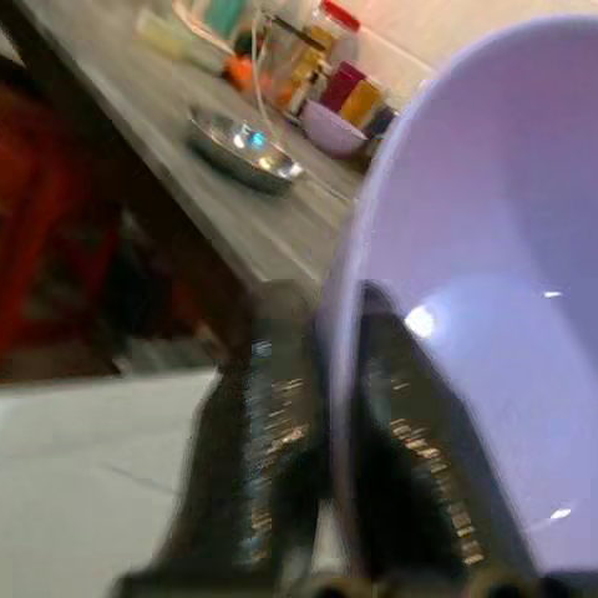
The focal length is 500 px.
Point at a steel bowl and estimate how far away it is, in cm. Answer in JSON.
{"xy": [239, 150], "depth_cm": 55.9}
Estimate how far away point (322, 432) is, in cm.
6.1
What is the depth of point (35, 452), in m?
0.153
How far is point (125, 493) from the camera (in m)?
0.159
